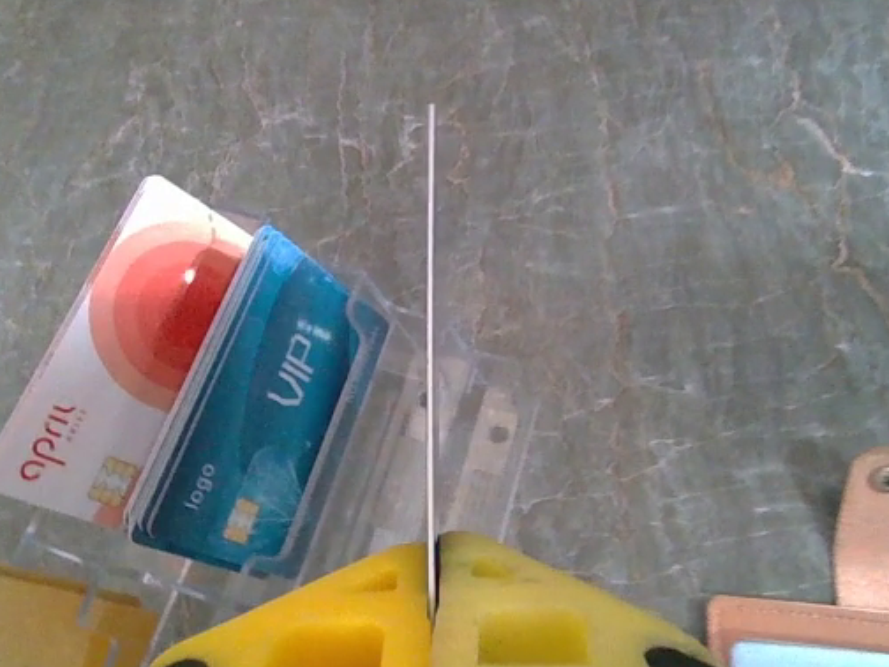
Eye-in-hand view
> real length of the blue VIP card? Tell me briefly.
I'd say 8.6 cm.
